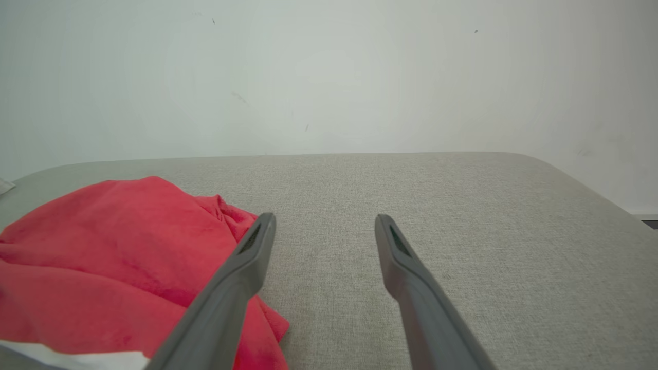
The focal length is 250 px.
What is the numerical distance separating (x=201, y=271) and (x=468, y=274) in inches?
7.78

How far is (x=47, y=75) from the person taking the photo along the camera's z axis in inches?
24.75

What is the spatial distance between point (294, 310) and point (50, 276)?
0.523 feet

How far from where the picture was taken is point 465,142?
0.628m

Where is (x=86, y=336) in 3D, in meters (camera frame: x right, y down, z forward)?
(-0.139, 0.089, 0.139)

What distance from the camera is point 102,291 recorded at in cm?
14.6

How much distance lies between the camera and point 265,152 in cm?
68.0

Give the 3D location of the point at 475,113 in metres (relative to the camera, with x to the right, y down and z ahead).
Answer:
(0.351, -0.167, 0.594)

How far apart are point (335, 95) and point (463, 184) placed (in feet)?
1.232

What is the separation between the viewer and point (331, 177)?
351 mm

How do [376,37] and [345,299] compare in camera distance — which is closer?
[345,299]

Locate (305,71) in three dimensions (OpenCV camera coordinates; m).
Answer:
(-0.050, -0.256, 0.576)

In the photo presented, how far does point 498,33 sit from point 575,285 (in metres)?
0.534

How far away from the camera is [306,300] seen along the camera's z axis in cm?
18.7

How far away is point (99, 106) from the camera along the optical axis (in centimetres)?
65.7

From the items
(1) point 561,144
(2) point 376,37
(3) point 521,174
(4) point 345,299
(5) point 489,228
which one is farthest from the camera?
(1) point 561,144

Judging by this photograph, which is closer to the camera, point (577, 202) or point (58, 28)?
point (577, 202)

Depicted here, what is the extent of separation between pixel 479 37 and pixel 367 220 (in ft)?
1.682

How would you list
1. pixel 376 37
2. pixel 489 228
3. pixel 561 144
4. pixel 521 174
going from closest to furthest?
pixel 489 228 → pixel 521 174 → pixel 376 37 → pixel 561 144

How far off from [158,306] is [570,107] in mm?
835

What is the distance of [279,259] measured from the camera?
0.721 ft

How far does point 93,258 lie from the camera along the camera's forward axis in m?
0.182

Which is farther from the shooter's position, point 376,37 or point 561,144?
point 561,144
